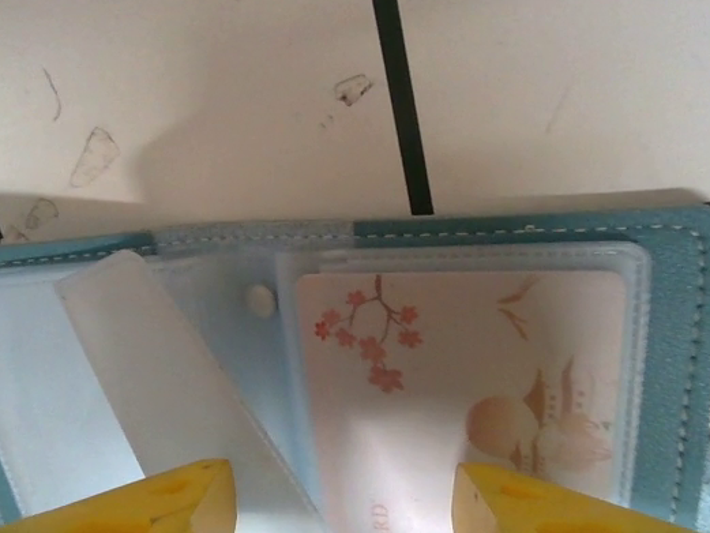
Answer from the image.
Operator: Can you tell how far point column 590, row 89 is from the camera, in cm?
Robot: about 8.4 centimetres
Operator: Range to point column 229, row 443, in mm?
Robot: about 93 millimetres
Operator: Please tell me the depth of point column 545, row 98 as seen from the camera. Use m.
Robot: about 0.085 metres
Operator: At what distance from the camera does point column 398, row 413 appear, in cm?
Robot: about 9.7 centimetres
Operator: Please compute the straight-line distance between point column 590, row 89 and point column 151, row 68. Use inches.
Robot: about 3.0 inches
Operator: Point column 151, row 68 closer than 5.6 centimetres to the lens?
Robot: no
